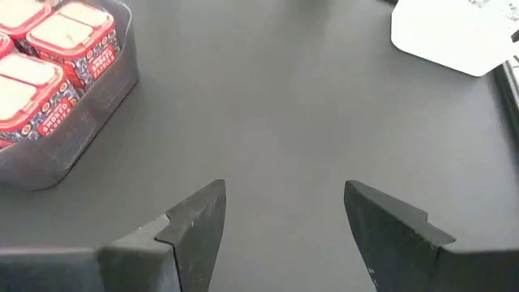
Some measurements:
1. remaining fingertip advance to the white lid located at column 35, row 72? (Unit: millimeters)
119 millimeters.
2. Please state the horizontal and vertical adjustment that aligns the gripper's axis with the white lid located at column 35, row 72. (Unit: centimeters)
18.9 centimeters to the left / 3.8 centimeters up.
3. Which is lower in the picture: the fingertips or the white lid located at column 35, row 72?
The fingertips.
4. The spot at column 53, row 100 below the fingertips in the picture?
No.
